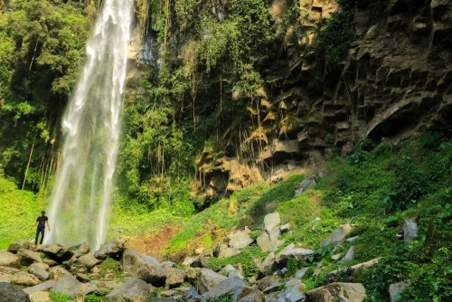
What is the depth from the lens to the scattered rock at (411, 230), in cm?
623.4
